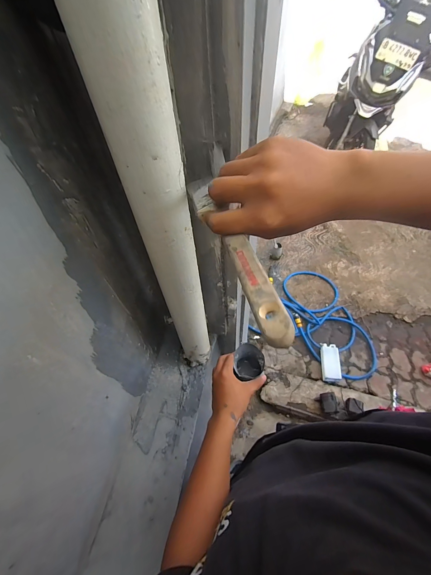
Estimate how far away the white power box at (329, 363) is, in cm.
156.0
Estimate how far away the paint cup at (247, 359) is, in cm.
60.8
